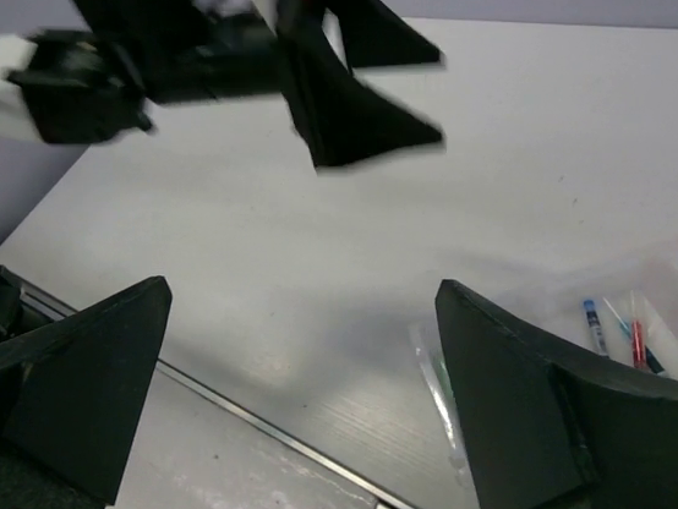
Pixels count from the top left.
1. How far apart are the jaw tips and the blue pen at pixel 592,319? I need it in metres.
about 0.422 m
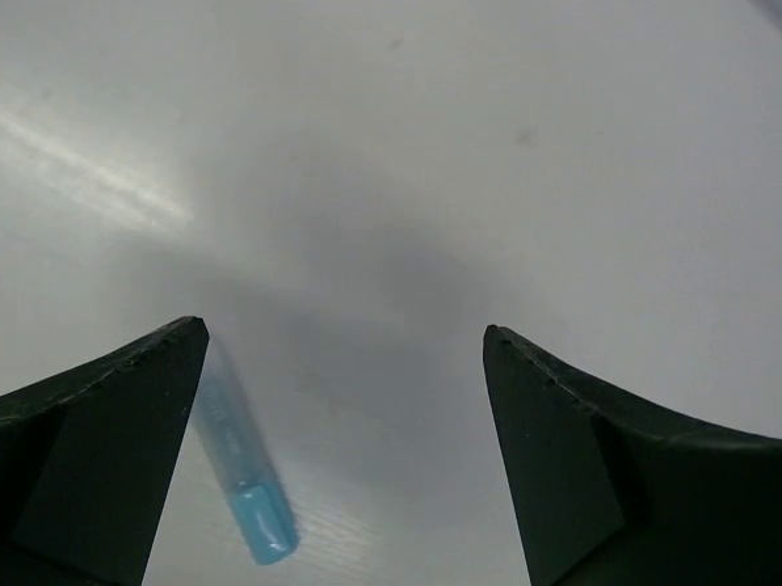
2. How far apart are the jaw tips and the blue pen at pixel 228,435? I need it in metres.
about 0.117 m
